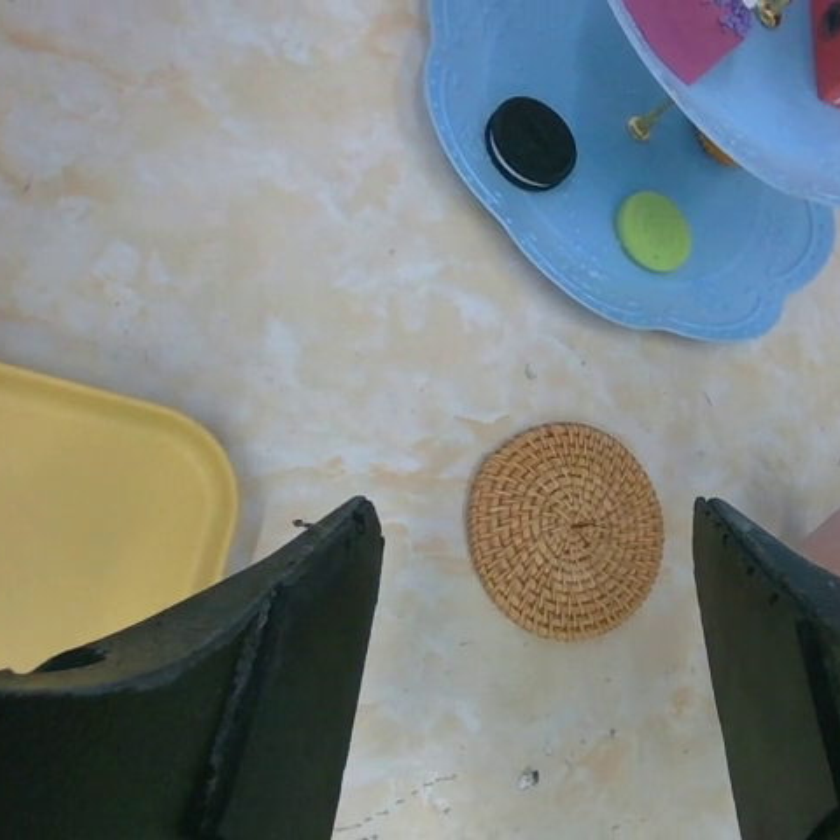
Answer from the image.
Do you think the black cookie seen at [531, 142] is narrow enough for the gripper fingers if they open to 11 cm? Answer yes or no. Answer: Yes
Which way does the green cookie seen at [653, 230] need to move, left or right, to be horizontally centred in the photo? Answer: Left
